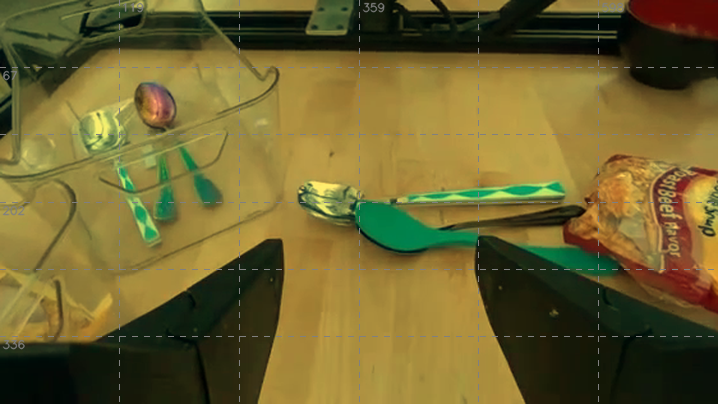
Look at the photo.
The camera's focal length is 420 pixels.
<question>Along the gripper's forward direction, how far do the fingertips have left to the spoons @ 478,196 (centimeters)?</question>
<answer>About 18.9 cm.</answer>
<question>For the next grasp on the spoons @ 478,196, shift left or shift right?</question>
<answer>Right.</answer>
